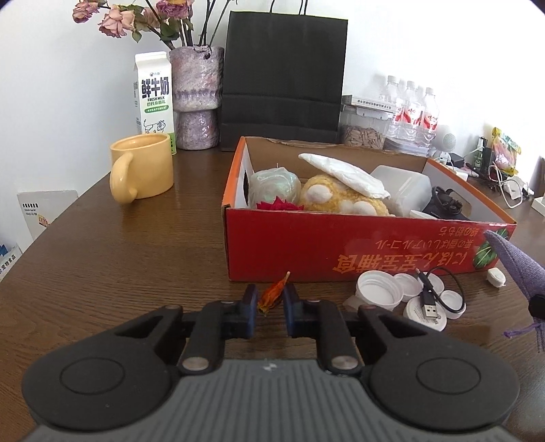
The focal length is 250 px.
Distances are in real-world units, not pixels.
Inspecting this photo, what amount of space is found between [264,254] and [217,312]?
105mm

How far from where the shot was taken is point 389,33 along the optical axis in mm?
469

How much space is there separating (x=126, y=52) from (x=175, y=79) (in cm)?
25.0

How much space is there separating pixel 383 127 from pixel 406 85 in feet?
0.621

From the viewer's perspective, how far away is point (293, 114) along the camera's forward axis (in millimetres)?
502

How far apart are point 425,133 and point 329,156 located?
41.7cm

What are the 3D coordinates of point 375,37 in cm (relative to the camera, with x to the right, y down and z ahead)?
(27.2, -49.1, 48.0)

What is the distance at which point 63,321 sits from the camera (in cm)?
14.6

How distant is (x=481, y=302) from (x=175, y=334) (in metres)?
0.279

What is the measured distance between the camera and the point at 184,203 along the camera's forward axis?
0.324 meters

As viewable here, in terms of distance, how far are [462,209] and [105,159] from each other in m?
0.878

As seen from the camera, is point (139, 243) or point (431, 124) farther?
point (431, 124)

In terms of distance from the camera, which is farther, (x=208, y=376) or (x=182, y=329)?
(x=182, y=329)

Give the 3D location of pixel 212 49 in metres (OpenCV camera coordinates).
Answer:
(-0.122, -0.371, 0.425)

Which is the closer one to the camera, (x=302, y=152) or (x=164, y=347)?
(x=164, y=347)

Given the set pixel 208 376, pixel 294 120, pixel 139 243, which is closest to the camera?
pixel 208 376

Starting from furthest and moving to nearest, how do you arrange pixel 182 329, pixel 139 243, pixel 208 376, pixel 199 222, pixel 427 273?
pixel 199 222
pixel 139 243
pixel 427 273
pixel 182 329
pixel 208 376

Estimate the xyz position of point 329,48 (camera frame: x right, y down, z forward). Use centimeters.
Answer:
(12.1, -36.8, 42.0)

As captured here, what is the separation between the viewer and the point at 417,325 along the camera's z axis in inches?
2.89

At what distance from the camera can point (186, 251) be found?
240 mm

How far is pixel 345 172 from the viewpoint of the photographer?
0.881ft

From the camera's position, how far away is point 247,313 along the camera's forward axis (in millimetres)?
95

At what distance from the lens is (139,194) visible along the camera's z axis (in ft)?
1.062
